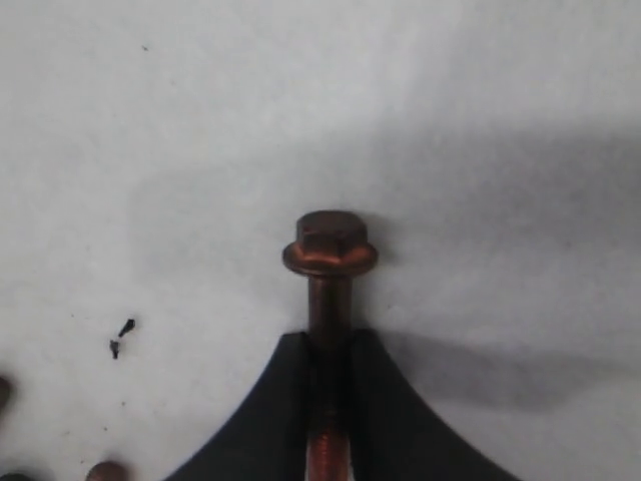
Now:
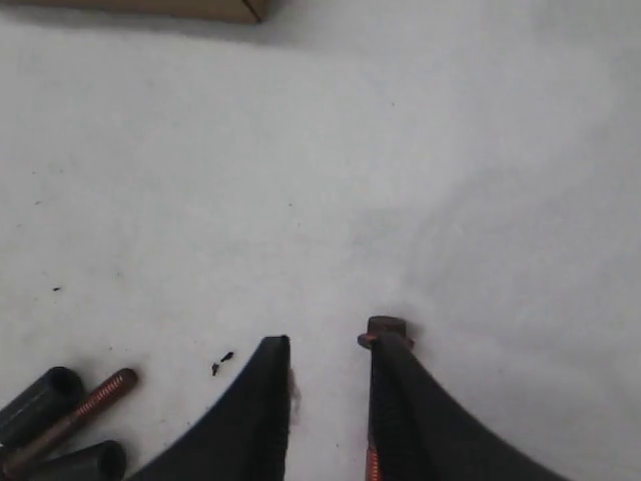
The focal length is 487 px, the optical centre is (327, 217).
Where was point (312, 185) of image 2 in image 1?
out of view
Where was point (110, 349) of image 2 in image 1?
out of view
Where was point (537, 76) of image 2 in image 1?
out of view
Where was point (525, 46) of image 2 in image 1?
out of view
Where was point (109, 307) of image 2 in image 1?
out of view
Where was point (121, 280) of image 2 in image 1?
out of view
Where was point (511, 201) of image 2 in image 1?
out of view
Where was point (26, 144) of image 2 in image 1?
out of view
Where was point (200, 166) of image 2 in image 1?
out of view
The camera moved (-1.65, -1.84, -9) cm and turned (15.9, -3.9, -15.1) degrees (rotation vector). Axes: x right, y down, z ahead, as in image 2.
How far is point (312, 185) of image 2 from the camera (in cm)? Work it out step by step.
Same point in image 1: out of view, so can't triangulate
Depth ≈ 20.6 cm
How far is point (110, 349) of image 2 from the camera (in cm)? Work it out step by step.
Same point in image 1: out of view, so can't triangulate
Depth ≈ 21.8 cm
